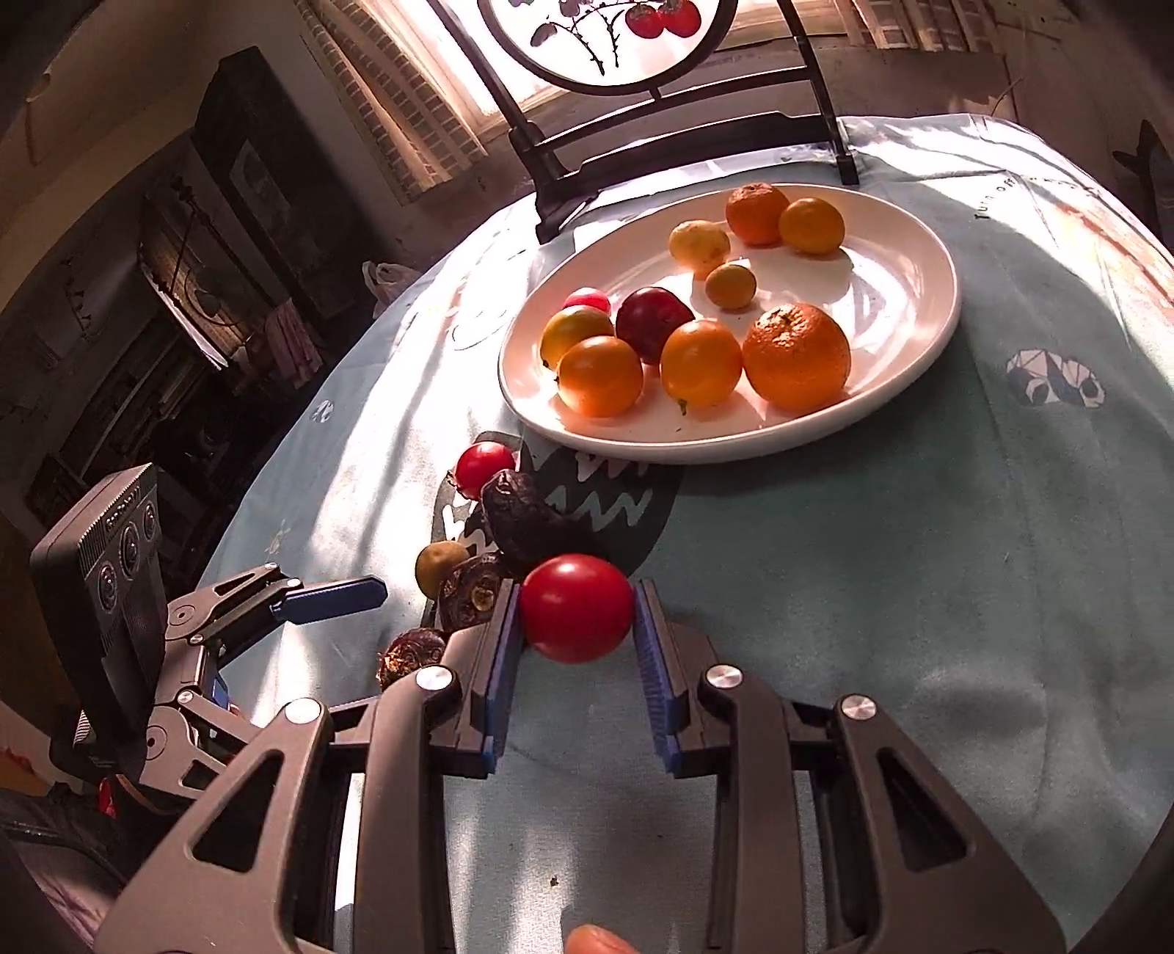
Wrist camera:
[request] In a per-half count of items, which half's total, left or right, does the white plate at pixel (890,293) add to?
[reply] Right
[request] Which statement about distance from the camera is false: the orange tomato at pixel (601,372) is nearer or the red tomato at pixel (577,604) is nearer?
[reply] The orange tomato is nearer
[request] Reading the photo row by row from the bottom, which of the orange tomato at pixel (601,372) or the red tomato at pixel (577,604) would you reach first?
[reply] The red tomato
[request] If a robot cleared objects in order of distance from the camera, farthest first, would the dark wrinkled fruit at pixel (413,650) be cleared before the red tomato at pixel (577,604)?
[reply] Yes
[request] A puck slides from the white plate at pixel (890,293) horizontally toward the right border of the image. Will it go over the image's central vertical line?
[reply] No
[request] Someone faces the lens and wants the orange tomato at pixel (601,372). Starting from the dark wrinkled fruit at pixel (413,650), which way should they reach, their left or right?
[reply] Left
